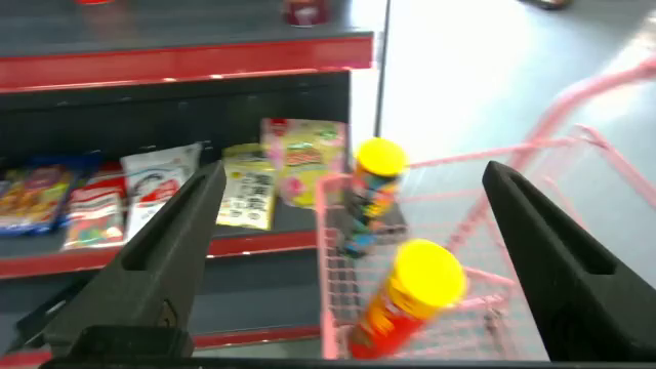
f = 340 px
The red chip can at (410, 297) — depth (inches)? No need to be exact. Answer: Its depth is about 12 inches.
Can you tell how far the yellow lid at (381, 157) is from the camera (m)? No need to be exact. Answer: Its depth is about 0.44 metres.
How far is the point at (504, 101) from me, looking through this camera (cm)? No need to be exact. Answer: Estimated at 199 centimetres.
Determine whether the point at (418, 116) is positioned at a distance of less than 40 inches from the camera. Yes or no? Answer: No
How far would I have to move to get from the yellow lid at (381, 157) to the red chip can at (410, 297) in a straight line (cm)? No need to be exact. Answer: Estimated: 19 centimetres.
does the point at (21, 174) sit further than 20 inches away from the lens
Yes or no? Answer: Yes
